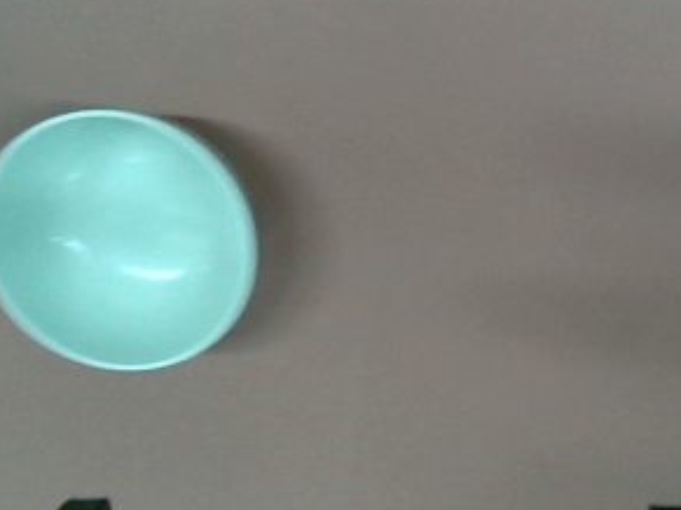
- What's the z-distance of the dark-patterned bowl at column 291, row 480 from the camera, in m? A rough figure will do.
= Dark-patterned bowl not found.
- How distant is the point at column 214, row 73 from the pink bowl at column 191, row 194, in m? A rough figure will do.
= Not in frame.
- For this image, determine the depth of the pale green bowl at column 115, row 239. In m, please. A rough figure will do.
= 0.51
